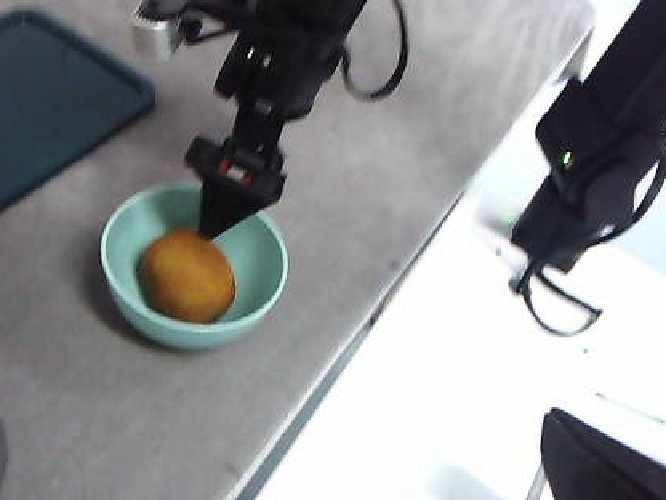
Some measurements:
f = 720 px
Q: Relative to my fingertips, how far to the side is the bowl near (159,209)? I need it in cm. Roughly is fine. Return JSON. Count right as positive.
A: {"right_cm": -8}
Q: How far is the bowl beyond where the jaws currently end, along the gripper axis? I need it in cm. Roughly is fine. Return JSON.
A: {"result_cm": 38}
